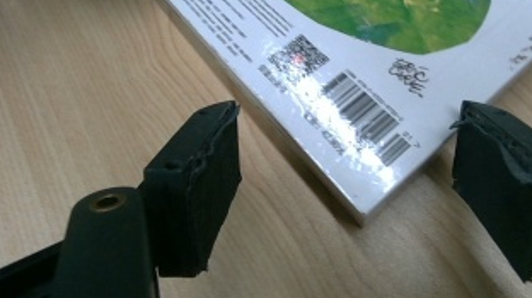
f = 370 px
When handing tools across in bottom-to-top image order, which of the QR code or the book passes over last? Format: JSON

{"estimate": "the book"}

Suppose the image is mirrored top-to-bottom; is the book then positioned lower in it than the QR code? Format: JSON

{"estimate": "yes"}

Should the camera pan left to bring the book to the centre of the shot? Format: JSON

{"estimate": "no"}

